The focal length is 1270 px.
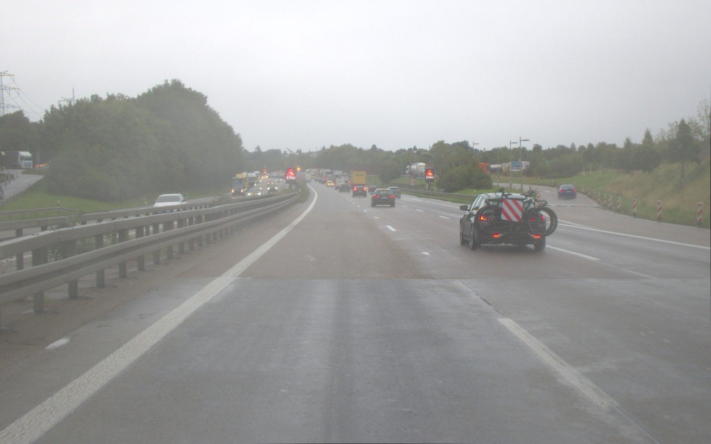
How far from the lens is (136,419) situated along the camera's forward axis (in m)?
8.21

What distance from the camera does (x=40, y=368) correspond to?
10401 millimetres

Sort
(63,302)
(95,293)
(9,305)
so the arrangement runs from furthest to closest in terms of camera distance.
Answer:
(95,293) > (63,302) > (9,305)

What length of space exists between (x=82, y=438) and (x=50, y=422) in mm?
542

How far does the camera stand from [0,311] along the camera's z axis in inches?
591

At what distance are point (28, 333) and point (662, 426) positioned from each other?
24.3 feet

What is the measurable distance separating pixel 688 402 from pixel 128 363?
4.51 metres

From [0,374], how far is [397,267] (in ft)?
40.9

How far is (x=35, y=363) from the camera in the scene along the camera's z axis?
10.9 m

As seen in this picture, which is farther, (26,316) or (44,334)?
(26,316)

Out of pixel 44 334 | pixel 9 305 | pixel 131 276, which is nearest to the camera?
pixel 44 334

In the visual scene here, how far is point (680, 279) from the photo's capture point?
782 inches

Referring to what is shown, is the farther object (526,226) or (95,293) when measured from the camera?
(526,226)

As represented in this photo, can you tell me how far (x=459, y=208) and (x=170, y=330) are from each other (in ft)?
54.8

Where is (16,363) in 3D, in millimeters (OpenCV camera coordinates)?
(-2883, 1244, 10851)

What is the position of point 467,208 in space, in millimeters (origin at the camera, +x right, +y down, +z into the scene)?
(2637, -200, 29217)

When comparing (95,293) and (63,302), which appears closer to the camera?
(63,302)

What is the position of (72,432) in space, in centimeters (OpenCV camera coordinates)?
(-172, 131, 778)

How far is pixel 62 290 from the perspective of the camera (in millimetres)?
17148

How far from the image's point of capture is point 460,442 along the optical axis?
745cm

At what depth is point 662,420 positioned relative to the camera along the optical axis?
8059 mm

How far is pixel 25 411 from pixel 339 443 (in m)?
2.36

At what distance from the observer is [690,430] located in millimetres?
7734
